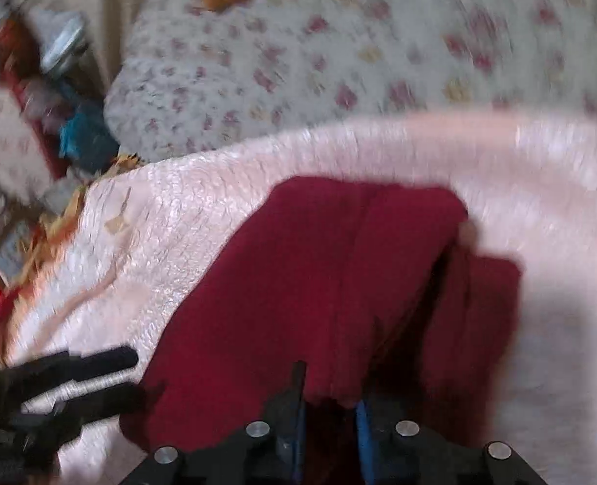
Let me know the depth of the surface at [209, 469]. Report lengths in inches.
2.3 in
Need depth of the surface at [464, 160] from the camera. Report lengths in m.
0.223 m
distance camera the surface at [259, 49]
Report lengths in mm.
360 mm
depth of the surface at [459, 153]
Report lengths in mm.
222 mm
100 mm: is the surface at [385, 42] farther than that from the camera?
yes
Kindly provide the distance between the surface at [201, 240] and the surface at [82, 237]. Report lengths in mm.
320 mm
